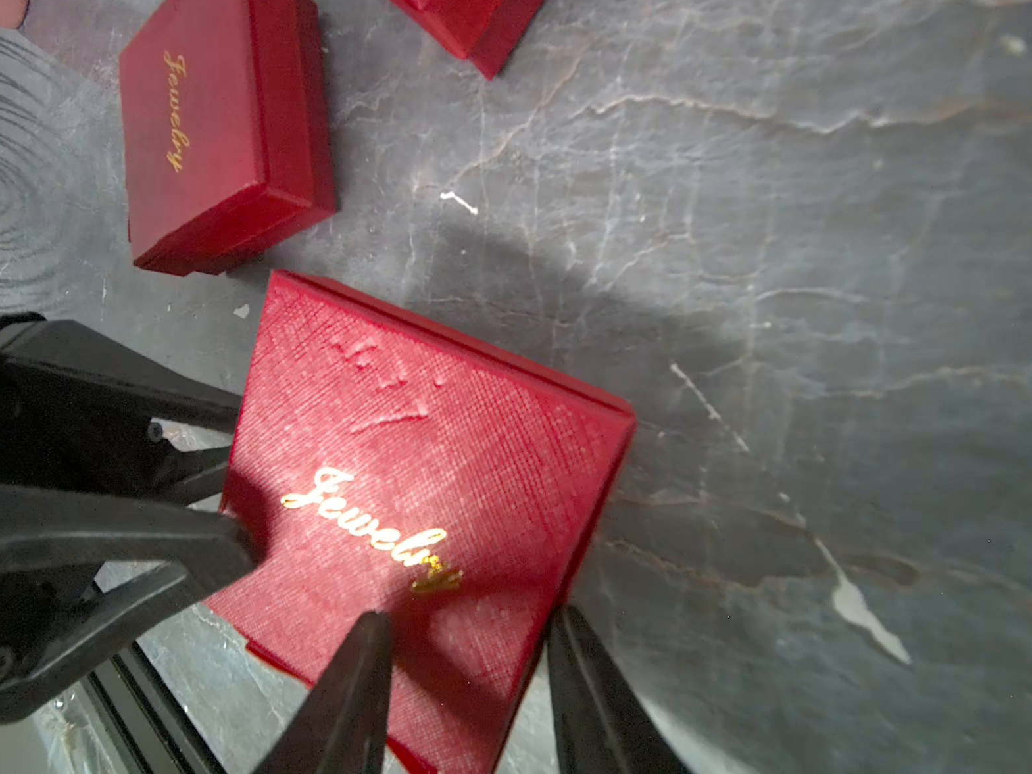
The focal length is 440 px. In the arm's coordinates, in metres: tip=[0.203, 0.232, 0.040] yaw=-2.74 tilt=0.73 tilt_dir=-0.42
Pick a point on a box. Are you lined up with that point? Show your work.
Box: at (430, 451)
Where the gripper would land, going straight down: (470, 629)
Gap right in the image ≈ -0.004 m
Gap up in the image ≈ 0.036 m
Image right, in the arm's axes = (cos(yaw), sin(yaw)) = (cos(-2.74), sin(-2.74)) = (-0.920, -0.391)
Image up, in the arm's axes = (-sin(yaw), cos(yaw)) = (0.391, -0.920)
Move = gap right · image right + gap up · image up = -0.004 · (-0.920, -0.391) + 0.036 · (0.391, -0.920) = (0.018, -0.032) m
Goal = tip + move = (0.203, 0.232) + (0.018, -0.032) = (0.221, 0.200) m
Distance to move = √(0.018² + (-0.032)²) = 0.037 m
Lined up (within 0.02 m)? 0.037 ≥ 0.02, so no
